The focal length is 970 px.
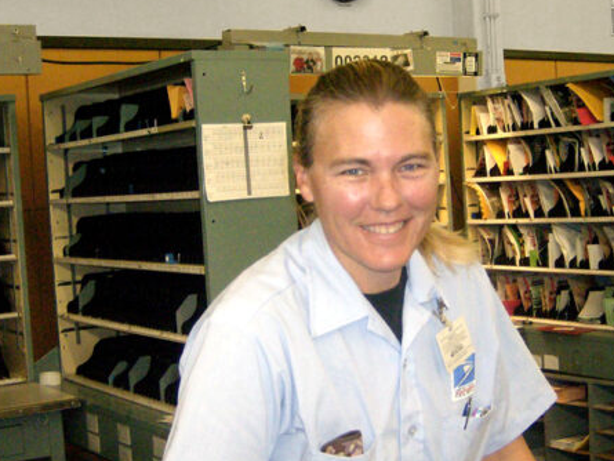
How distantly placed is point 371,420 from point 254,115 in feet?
8.79

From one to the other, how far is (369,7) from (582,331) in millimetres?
3073

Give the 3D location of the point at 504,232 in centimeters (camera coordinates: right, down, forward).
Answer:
(128, 1, 627)

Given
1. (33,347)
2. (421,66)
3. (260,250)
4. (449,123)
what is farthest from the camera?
(449,123)

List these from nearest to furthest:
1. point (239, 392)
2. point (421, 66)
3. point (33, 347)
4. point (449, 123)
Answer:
point (239, 392) → point (421, 66) → point (33, 347) → point (449, 123)

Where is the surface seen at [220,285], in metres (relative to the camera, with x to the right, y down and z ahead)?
(-0.36, 0.22, 4.01)

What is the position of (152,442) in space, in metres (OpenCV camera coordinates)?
(-0.70, 0.97, 4.47)

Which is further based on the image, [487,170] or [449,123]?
[449,123]

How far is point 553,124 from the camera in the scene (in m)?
5.85

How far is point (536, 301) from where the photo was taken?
618 centimetres

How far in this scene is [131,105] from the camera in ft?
15.3

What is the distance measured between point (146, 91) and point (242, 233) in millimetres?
1012

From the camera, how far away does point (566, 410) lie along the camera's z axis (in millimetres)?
5785

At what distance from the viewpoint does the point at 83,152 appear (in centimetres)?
564

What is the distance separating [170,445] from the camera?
1.33 m

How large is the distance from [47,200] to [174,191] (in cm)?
170

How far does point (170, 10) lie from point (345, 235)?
5.20m

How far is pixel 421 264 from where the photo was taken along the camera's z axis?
164cm

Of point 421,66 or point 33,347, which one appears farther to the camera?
point 33,347

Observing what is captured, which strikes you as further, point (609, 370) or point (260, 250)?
point (609, 370)

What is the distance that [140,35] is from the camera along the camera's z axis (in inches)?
247

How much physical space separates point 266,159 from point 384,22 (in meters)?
3.69

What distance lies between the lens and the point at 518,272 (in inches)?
250
